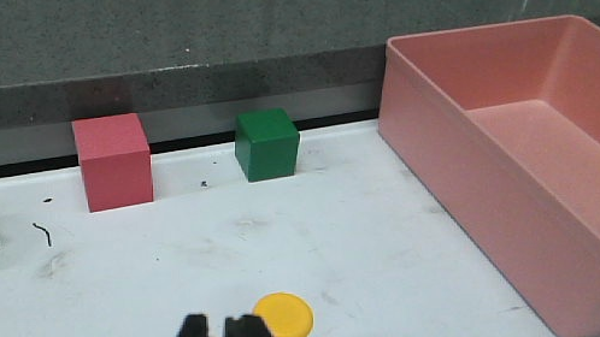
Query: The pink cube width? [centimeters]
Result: 6.0 cm.
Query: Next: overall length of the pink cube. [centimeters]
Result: 8.5 cm.
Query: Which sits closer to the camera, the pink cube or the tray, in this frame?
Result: The tray.
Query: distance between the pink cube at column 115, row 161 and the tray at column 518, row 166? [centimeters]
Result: 32.0 cm.
